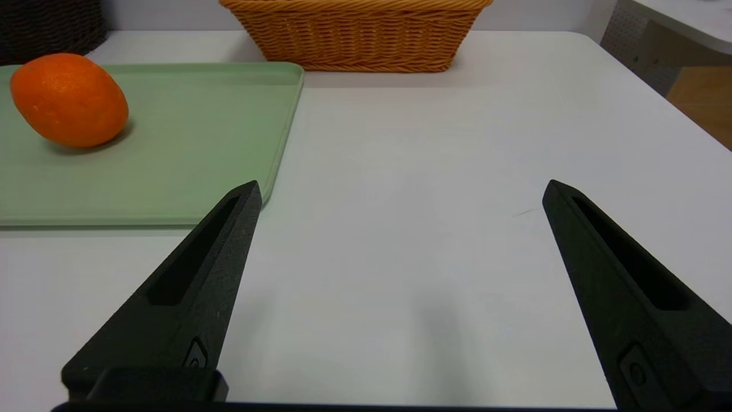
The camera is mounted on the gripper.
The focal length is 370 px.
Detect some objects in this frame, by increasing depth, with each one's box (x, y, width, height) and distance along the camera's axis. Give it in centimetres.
orange fruit: [10, 53, 119, 95]; 28.8 cm
green tray: [0, 62, 303, 164]; 34.7 cm
brown wicker basket: [220, 0, 272, 72]; 40.9 cm

